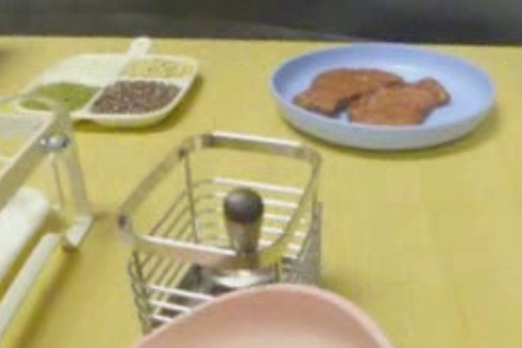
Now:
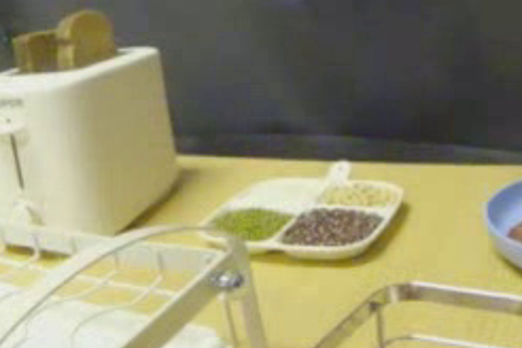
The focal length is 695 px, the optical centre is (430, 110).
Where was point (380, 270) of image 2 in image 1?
[179, 133]
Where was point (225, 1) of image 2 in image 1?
out of view
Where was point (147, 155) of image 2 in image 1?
out of view
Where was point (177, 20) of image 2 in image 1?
out of view
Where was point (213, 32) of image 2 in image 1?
out of view
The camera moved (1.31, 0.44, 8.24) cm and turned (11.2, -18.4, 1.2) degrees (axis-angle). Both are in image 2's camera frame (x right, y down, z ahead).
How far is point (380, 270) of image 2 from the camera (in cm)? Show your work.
In image 1: (179, 133)
Lens distortion: too large to triangulate
Depth ≈ 52.0 cm
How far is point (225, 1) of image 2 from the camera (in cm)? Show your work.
In image 1: out of view, so can't triangulate
Depth ≈ 88.3 cm
